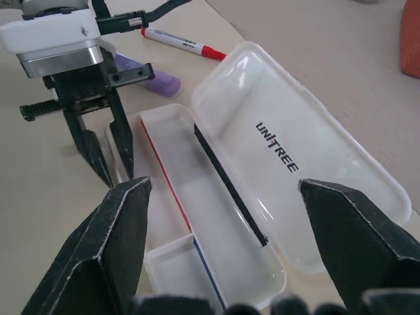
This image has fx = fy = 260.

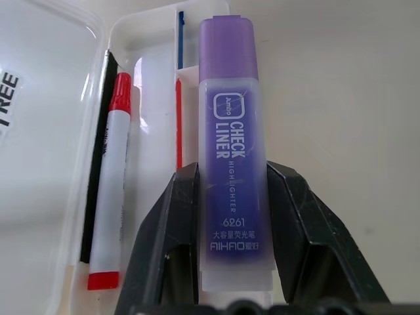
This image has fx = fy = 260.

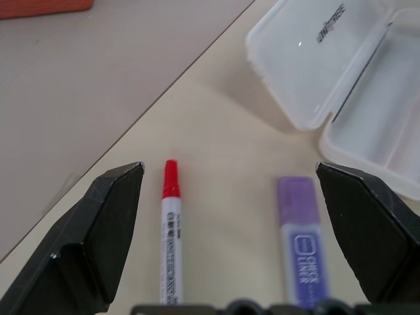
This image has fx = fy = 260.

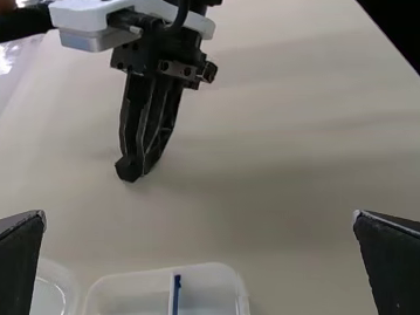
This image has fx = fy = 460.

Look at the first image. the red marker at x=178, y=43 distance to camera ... 35 cm
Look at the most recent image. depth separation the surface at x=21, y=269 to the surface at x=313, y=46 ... 38 cm
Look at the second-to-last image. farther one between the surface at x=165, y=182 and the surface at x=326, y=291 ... the surface at x=165, y=182
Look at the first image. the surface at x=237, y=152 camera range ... 24 cm
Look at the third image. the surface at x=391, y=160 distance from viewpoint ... 19 cm
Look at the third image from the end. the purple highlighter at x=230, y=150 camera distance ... 9 cm
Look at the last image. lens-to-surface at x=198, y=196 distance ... 32 cm
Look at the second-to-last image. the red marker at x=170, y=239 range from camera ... 17 cm
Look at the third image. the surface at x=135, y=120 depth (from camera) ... 24 cm
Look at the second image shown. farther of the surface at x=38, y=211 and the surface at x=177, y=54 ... the surface at x=177, y=54
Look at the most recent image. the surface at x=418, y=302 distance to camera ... 8 cm
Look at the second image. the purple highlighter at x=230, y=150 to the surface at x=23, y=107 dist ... 12 cm
